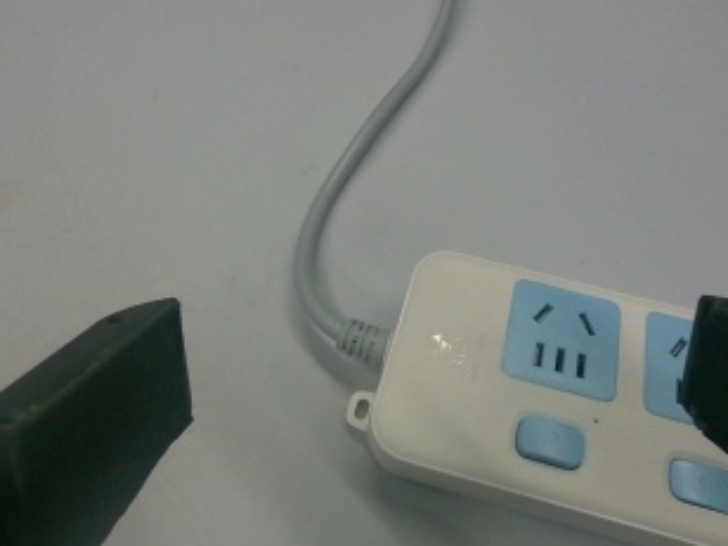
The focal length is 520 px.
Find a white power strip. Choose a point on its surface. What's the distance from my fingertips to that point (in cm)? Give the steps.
Where the fingertips would meet: at (429, 313), depth: about 11.2 cm
White power strip: at (521, 412), depth: about 14.6 cm
Forward = object depth - fingertip depth = 14.6 - 11.2 = 3.4 cm
Right of the fingertips: about 2.9 cm
Down from the fingertips: about 3.0 cm
Total distance = sqrt(forward^2 + right^2 + down^2) = sqrt(3.4^2 + 2.9^2 + 3.0^2) = 5.4 cm
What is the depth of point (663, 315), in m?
0.163
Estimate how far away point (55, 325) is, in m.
0.187
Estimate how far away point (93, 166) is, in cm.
22.5
